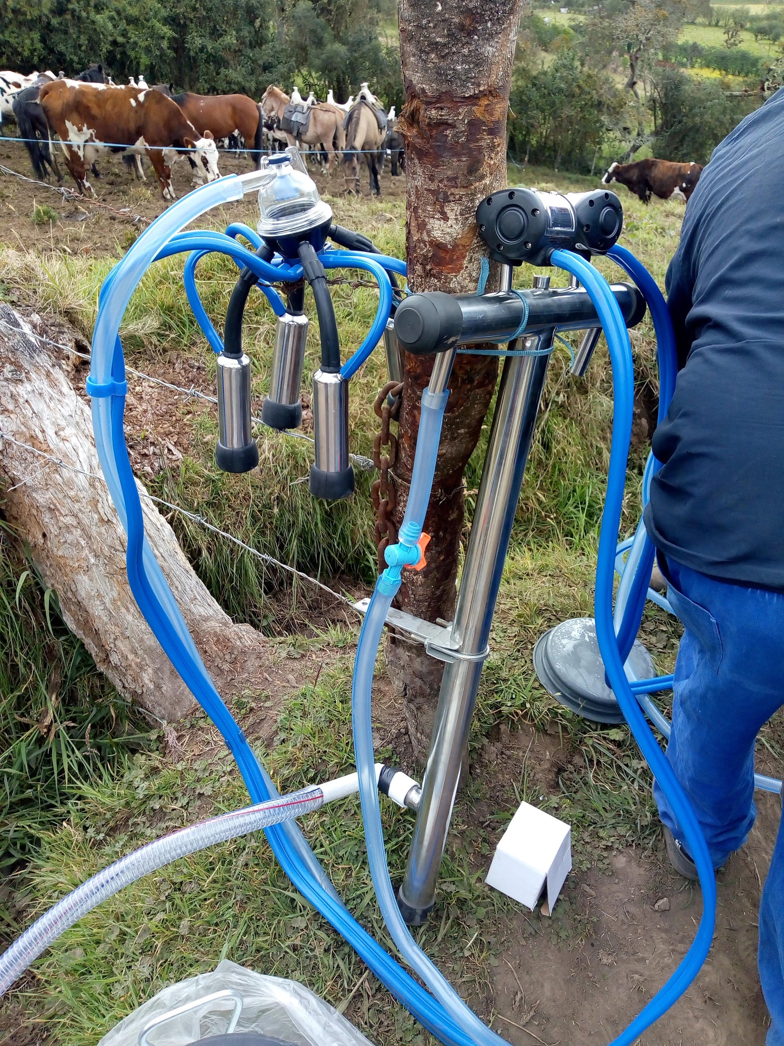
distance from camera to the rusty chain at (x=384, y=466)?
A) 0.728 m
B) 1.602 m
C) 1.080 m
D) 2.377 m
C) 1.080 m
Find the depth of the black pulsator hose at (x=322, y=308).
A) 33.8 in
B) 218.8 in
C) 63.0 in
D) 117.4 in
A) 33.8 in
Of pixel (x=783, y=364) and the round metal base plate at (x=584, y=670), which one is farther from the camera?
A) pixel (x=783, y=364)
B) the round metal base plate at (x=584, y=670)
B) the round metal base plate at (x=584, y=670)
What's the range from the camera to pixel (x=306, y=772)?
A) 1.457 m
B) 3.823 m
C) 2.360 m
A) 1.457 m
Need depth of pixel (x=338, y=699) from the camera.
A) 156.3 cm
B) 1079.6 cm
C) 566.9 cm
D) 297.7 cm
A) 156.3 cm
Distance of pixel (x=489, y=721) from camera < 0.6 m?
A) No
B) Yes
A) No
